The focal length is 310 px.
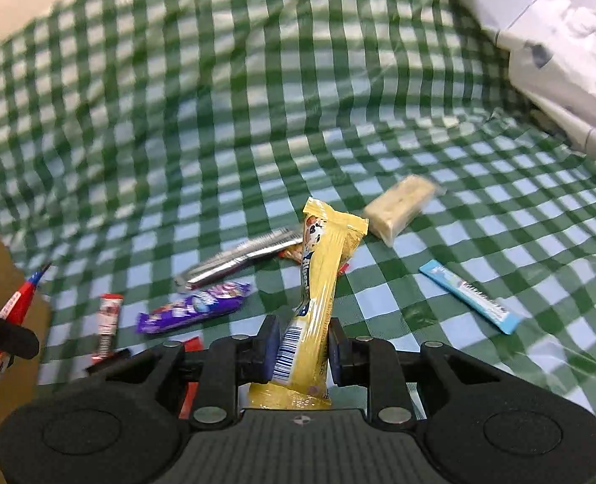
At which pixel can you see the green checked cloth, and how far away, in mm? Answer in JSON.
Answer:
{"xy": [180, 116], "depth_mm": 466}

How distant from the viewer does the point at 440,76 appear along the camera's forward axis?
0.526 meters

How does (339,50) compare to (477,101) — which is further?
(477,101)

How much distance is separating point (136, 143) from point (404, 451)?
54.8 cm

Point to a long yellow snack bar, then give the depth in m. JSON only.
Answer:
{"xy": [323, 263], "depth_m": 0.144}

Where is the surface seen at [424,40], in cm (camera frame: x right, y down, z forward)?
(24.9, -40.5, 49.6)

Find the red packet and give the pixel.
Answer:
(19,308)

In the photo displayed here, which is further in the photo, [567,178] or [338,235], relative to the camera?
[567,178]

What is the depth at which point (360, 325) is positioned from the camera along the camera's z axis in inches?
9.80

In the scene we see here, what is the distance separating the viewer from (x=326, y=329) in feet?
0.409

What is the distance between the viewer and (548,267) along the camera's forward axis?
0.833 ft

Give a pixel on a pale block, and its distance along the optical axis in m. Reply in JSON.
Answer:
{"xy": [398, 206], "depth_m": 0.328}

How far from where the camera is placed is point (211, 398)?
2.47 inches

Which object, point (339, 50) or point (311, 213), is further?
point (339, 50)

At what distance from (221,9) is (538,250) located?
584 millimetres

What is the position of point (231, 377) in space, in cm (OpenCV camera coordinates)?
(-1.7, 3.4, 7.3)

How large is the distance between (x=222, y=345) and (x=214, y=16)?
54.1 cm

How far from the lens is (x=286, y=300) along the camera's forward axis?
0.930ft

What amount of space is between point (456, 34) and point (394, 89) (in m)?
0.228

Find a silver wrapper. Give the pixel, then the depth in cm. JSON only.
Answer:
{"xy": [239, 258], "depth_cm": 32.4}

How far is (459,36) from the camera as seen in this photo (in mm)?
504

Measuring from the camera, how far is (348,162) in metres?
0.465

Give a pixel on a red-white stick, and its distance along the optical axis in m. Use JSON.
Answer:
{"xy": [107, 321], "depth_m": 0.283}
